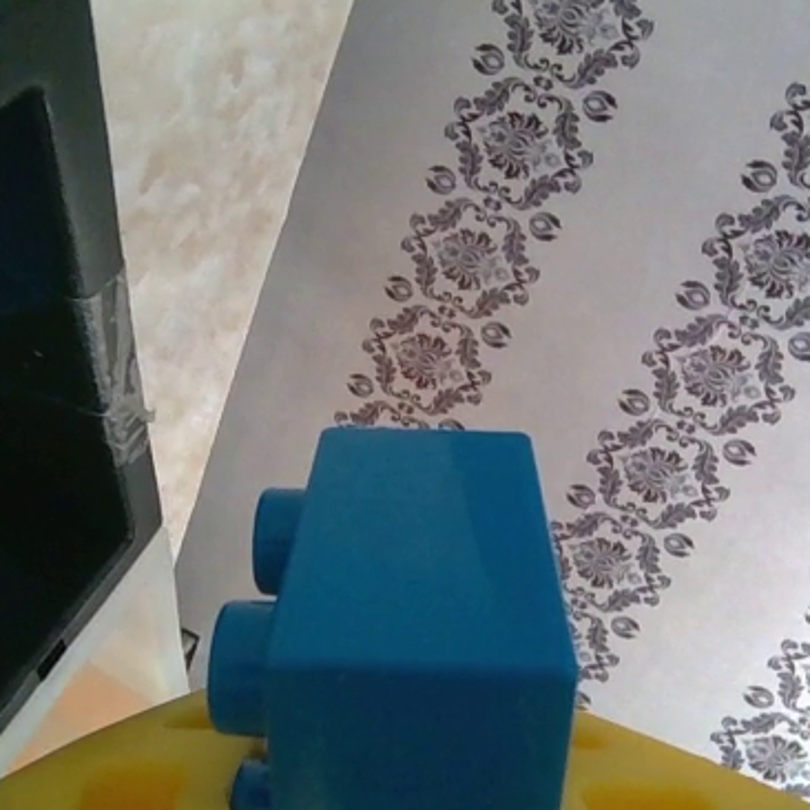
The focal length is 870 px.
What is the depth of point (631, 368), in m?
0.43
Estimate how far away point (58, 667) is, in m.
0.16
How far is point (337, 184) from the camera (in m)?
0.44
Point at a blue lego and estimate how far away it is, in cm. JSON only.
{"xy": [403, 676], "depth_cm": 5.5}
